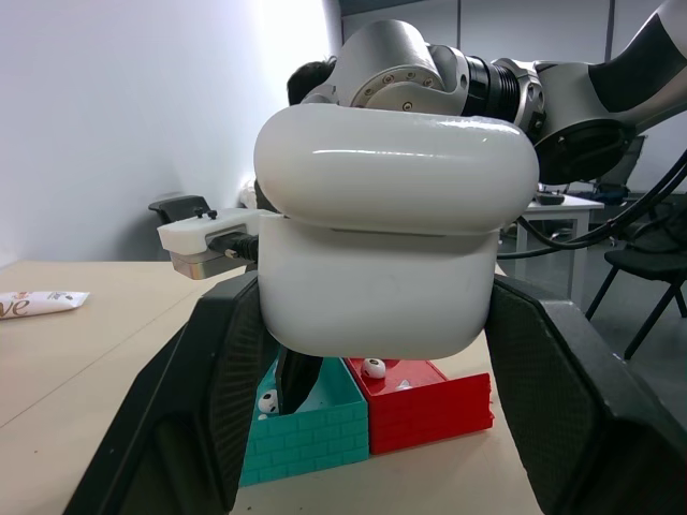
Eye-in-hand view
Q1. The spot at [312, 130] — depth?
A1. 0.076 metres

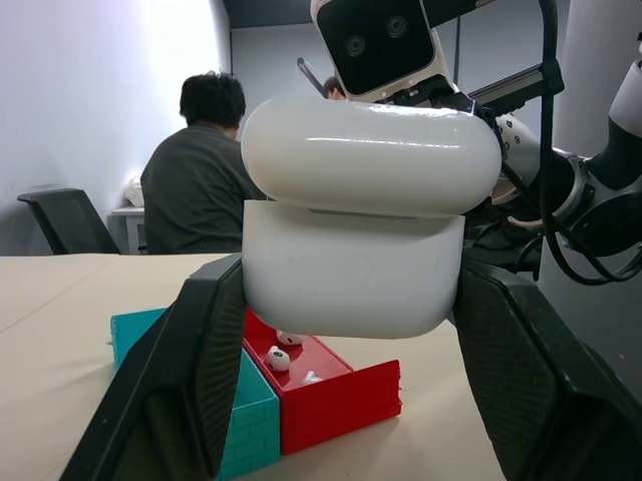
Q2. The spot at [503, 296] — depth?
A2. 0.072 metres

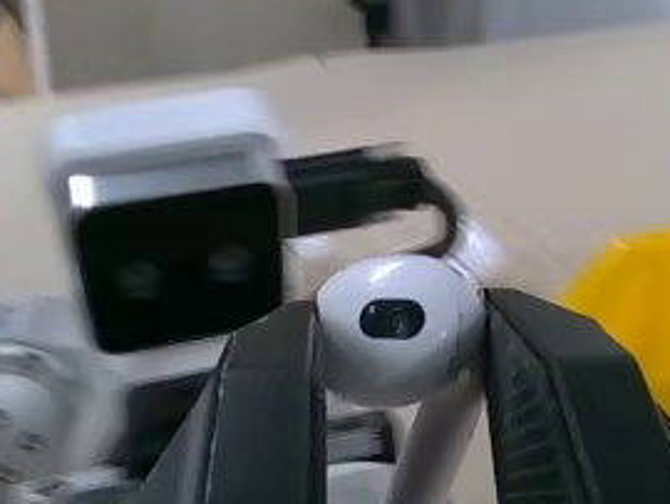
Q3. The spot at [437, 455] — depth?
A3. 0.113 metres

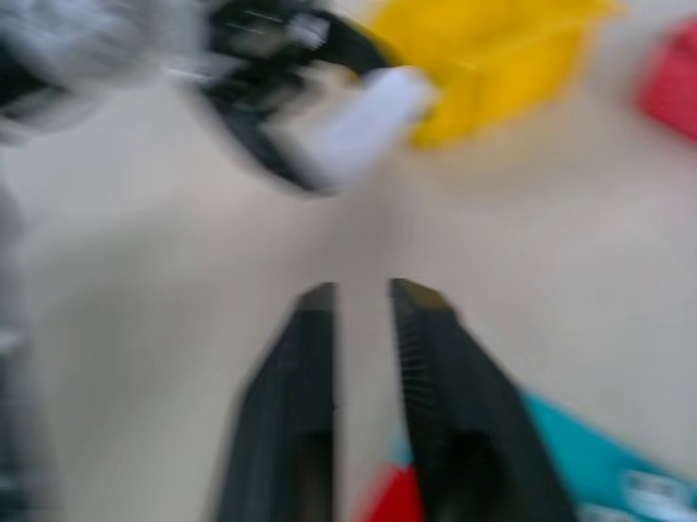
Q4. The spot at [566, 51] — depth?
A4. 0.322 metres

